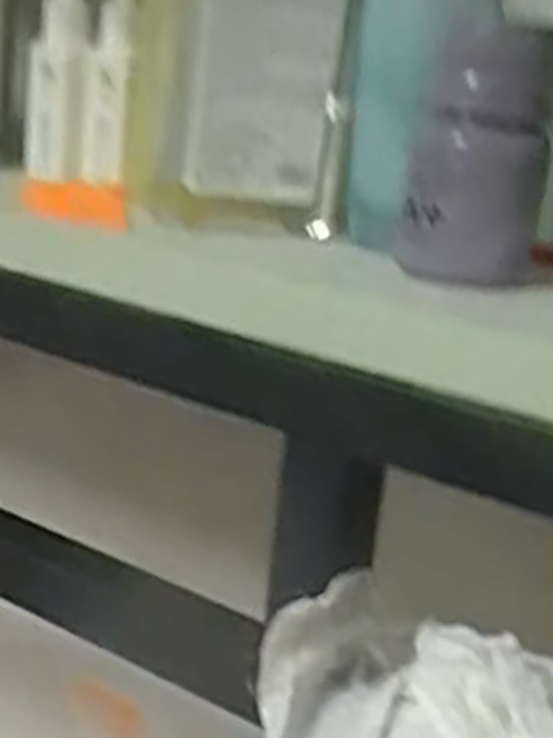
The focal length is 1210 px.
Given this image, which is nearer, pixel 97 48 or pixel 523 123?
pixel 523 123

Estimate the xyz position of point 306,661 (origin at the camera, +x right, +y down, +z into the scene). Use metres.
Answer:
(0.007, 0.070, 0.287)

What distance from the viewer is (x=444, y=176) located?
1.016 ft

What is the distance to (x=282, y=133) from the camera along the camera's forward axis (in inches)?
13.45

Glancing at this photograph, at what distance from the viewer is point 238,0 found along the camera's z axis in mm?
336

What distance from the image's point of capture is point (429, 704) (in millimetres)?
285

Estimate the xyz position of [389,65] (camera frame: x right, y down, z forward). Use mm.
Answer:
(31, -83, 347)

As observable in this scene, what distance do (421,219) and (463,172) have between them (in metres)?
0.01

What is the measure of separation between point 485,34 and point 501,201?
0.04 meters

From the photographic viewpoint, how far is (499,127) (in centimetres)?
30.5

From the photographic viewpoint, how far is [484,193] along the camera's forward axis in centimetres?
30.9

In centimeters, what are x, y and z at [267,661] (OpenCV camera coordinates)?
(-0.2, 7.0, 28.4)

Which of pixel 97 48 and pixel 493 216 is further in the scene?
pixel 97 48

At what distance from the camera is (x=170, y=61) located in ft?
1.21

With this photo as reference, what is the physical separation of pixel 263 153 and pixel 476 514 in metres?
0.14

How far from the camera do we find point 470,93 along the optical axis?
0.993ft

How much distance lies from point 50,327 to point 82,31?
132 millimetres

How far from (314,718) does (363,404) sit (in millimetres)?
79

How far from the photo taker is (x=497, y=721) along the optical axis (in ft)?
0.91

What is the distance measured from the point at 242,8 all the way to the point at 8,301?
101 mm
